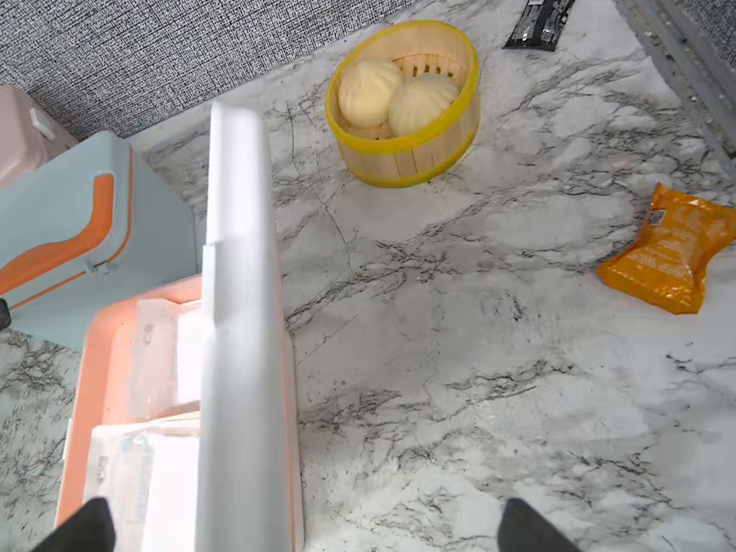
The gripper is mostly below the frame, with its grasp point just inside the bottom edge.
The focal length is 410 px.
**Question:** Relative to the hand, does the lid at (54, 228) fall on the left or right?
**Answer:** left

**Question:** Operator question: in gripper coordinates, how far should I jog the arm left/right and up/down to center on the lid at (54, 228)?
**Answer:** left: 267 millimeters; down: 47 millimeters

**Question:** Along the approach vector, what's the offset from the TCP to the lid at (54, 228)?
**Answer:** about 347 millimeters

